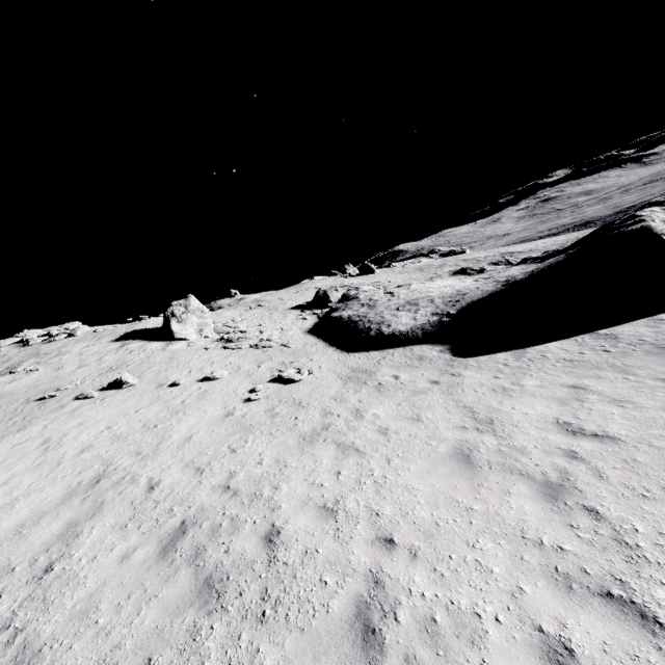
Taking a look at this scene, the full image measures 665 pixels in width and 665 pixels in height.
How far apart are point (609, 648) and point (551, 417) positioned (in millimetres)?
5686

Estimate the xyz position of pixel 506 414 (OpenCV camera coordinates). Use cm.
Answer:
(460, 216, 879)

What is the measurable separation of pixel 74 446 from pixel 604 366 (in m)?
17.6

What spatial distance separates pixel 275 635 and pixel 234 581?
47.7 inches

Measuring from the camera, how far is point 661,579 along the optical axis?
152 inches

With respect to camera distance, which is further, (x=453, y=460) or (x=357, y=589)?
(x=453, y=460)

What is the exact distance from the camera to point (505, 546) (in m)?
4.73

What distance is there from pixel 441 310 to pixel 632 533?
16078mm

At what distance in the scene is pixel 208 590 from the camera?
4926mm

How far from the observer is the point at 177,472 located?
8.67 meters

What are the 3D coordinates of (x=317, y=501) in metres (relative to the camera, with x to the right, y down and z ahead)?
(-0.29, 3.29, 6.48)

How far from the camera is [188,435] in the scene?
35.6 feet

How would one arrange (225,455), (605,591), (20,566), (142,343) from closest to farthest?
(605,591), (20,566), (225,455), (142,343)

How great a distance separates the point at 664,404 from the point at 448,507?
20.6 feet

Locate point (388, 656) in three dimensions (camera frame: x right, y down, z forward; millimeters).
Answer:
(602, 3506, 3602)

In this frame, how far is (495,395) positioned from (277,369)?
10.1m

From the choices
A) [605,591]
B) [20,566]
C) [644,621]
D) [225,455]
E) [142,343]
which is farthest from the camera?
[142,343]

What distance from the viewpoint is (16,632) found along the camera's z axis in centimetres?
495

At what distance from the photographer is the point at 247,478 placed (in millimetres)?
7852

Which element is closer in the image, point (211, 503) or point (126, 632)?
point (126, 632)

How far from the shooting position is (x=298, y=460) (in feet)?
26.9

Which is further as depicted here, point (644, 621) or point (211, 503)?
point (211, 503)

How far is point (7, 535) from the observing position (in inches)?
284
